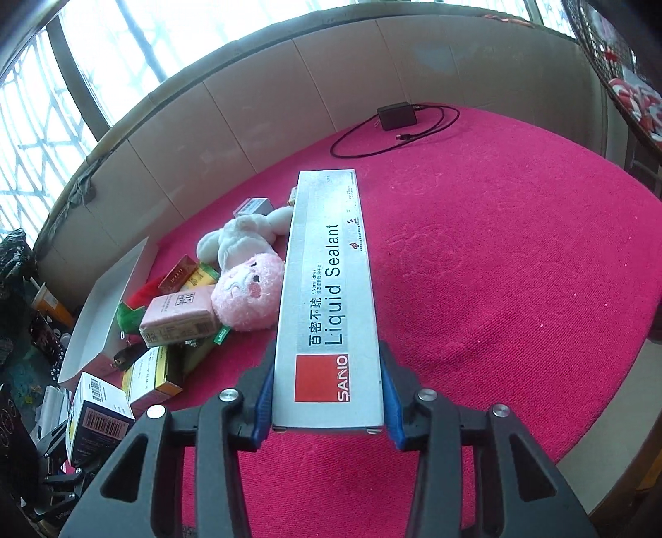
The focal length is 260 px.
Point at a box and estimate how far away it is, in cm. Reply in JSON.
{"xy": [327, 378], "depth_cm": 9.6}
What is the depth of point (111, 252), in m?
0.473
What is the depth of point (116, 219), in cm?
43.6
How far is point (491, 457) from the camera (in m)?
0.049
